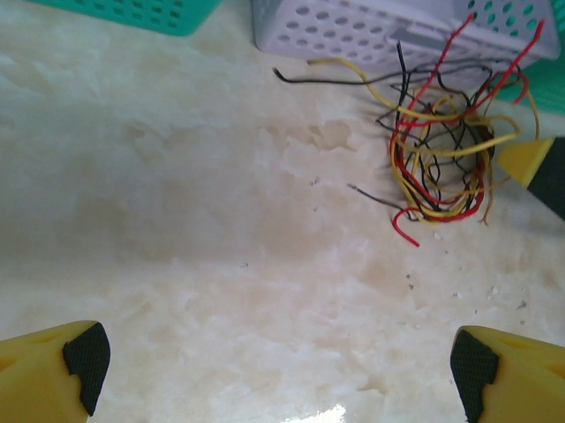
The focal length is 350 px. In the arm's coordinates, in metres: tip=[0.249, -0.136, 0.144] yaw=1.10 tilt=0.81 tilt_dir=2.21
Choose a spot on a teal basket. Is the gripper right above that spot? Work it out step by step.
Teal basket: pixel (168, 17)
Where the gripper would land: (186, 318)
Error right in the image ≈ -0.031 m
Error up in the image ≈ 0.180 m
Image right, in the arm's axes = (cos(yaw), sin(yaw)) = (cos(1.10), sin(1.10)) = (0.454, 0.891)
Image up, in the arm's axes = (-sin(yaw), cos(yaw)) = (-0.891, 0.454)
Move = error right × image right + error up × image up = -0.031 × (0.454, 0.891) + 0.180 × (-0.891, 0.454) = (-0.174, 0.054) m
Goal = tip + move = (0.249, -0.136) + (-0.174, 0.054) = (0.075, -0.082) m
Length of the move = √((-0.174)² + 0.054²) = 0.182 m
Lined up (within 0.02 m)? 0.182 ≥ 0.02, so no
